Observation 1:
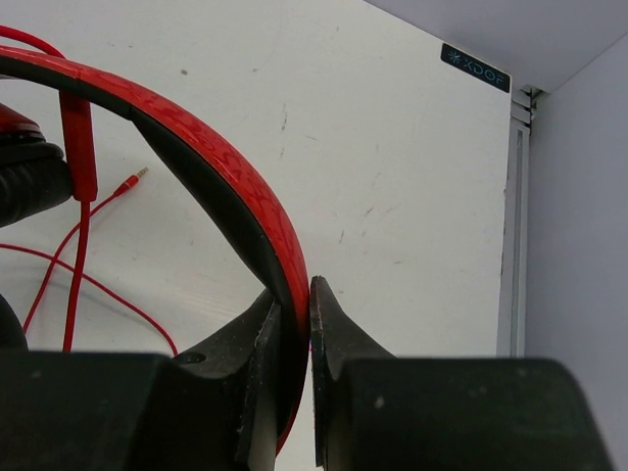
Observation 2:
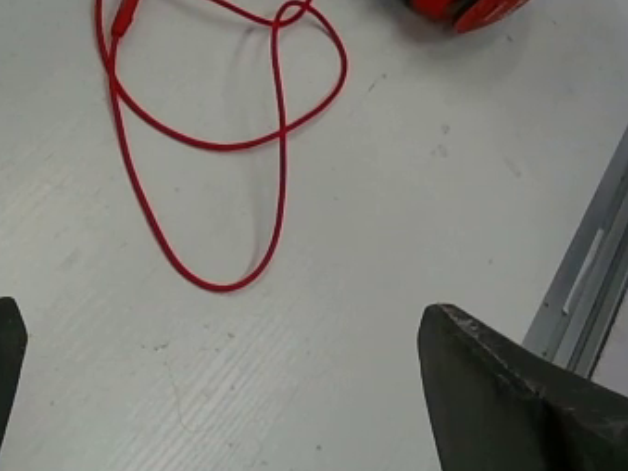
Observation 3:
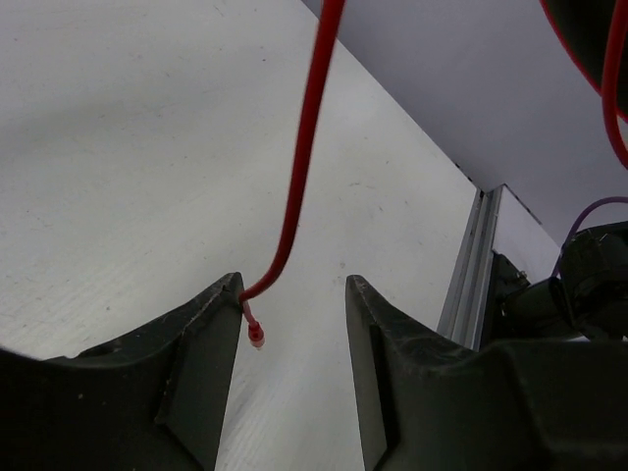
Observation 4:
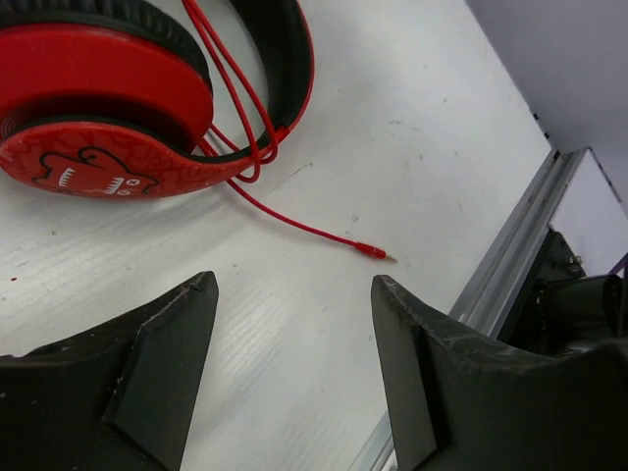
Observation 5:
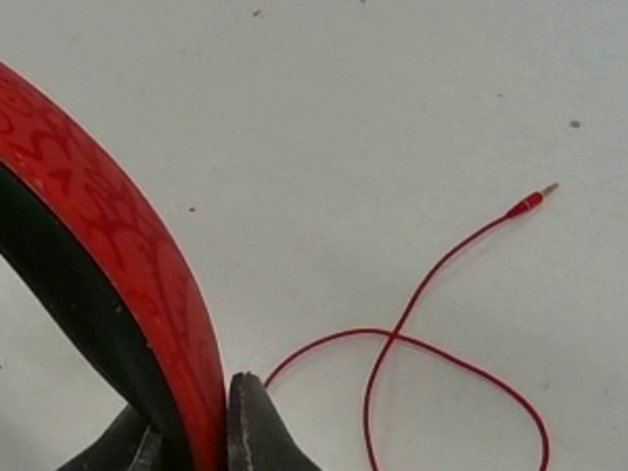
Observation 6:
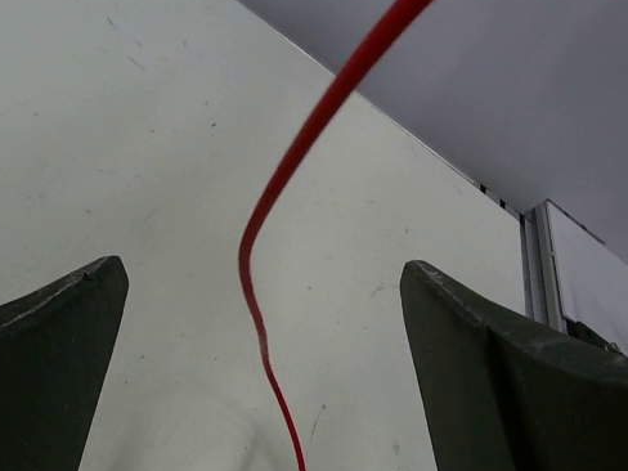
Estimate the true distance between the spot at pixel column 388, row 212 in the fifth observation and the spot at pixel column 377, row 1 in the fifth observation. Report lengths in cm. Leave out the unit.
20.0
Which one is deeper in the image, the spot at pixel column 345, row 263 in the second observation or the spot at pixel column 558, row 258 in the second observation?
spot at pixel column 558, row 258 in the second observation
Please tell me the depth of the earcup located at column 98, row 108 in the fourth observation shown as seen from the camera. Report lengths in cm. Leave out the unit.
12.4
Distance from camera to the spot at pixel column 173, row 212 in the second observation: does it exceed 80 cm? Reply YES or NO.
NO
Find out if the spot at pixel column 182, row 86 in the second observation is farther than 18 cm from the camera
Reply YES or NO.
YES
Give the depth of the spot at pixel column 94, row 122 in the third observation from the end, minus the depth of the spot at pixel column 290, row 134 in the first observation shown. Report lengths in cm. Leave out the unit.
-29.6
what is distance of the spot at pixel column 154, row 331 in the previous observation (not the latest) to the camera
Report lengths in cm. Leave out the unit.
10.6
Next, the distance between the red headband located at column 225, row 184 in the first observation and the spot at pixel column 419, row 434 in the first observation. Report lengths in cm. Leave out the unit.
9.0
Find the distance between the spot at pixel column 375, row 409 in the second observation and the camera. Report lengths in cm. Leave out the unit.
35.7
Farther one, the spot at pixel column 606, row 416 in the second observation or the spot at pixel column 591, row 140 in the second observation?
spot at pixel column 591, row 140 in the second observation
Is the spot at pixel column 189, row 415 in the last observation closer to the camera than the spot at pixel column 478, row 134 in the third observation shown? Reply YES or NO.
YES
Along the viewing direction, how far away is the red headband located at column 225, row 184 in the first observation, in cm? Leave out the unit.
10.9
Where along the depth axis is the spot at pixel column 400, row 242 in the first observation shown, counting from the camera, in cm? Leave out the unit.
41.3
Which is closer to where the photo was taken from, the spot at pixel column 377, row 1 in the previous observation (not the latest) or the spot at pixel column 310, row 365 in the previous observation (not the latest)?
spot at pixel column 310, row 365 in the previous observation (not the latest)
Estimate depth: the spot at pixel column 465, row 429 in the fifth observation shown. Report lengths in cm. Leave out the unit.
46.5
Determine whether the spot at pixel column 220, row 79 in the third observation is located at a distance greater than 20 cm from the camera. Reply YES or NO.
YES
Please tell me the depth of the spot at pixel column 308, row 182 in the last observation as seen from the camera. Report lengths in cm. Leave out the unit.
37.8
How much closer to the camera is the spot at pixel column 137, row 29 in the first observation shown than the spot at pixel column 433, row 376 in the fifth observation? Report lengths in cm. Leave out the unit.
8.2
